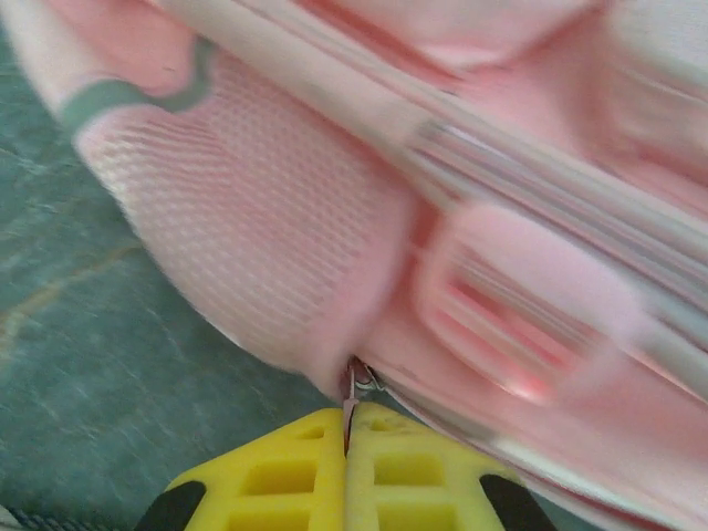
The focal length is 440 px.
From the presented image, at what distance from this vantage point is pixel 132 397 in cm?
14.4

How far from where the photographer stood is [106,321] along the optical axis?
0.493ft

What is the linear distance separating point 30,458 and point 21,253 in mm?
69

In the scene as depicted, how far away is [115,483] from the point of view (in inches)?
5.29

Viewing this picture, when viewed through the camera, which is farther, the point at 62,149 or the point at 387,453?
the point at 62,149

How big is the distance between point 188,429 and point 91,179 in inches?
4.01

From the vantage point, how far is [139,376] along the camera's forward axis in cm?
14.7

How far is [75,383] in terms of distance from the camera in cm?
14.2

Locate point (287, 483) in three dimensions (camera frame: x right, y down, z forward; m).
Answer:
(-0.010, 0.037, 0.074)

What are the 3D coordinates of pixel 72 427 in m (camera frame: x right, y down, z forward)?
(-0.088, 0.051, 0.137)

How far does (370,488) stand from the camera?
0.198 ft

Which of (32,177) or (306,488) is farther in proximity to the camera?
(32,177)

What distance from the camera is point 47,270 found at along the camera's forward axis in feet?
0.498

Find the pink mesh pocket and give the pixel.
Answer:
(256, 254)

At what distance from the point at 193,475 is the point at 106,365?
99mm

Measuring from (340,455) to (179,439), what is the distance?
9.5 cm

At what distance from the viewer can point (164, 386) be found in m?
0.147
